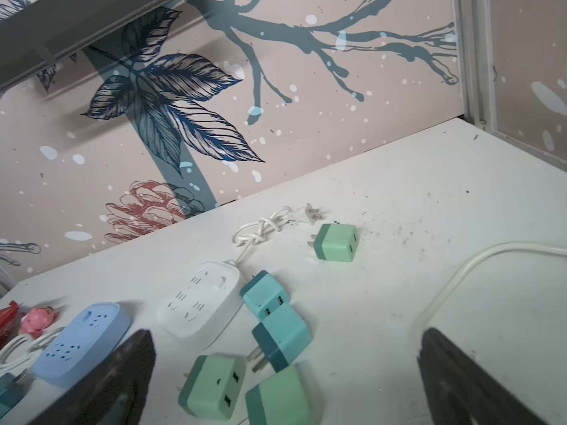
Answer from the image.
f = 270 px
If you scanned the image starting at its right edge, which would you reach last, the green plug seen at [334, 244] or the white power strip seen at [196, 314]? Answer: The white power strip.
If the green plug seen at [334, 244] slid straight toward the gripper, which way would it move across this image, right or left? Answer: Left.
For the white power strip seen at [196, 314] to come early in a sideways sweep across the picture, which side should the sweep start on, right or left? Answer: Left.
